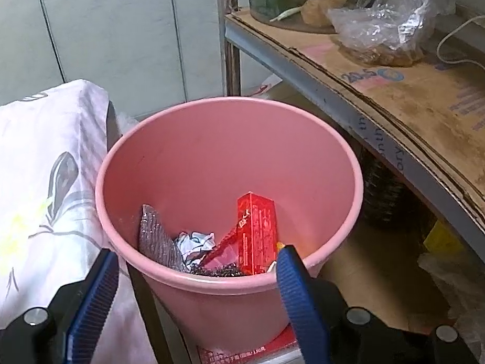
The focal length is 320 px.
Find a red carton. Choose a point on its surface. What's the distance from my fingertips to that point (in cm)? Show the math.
Where the fingertips would meet: at (200, 258), depth ~ 12.9 cm
Red carton: at (255, 211), depth ~ 38.3 cm
Forward = object depth - fingertip depth = 38.3 - 12.9 = 25.4 cm
Right of the fingertips ~ 6.8 cm
Down from the fingertips ~ 1.4 cm
Straight-line distance = sqrt(forward**2 + right**2 + down**2) = sqrt(25.4**2 + 6.8**2 + 1.4**2) = 26.3 cm
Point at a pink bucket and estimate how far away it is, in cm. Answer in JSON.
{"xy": [189, 161], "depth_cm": 37.2}
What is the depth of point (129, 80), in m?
1.059
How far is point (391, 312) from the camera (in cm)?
48.2
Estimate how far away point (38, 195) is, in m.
0.276
